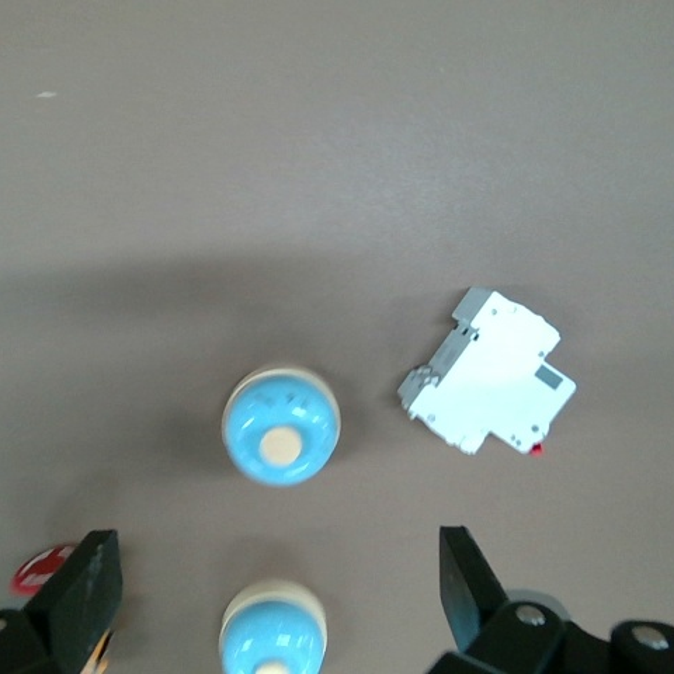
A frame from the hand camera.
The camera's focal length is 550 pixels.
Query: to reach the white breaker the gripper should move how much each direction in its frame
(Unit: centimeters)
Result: right 9.9, then up 2.5, then forward 11.3
